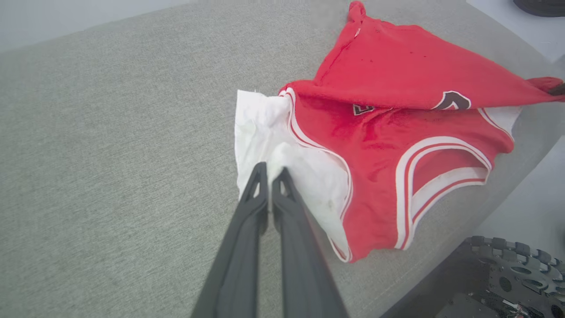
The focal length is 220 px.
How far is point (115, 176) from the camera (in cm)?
19.0
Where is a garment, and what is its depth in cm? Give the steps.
Position in the image: (401, 113)
Opposite edges: (330, 52), (466, 185)
Size in pixels = sqrt((466 - 330)^2 + (185 - 52)^2) = 190 px
Physical size: about 22.6 cm
Distance from the camera = focal length * physical size / size in pixels = 220 * 22.6 / 190 = 26.2 cm
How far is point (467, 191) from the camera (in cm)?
23.1
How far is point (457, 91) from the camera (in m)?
0.258
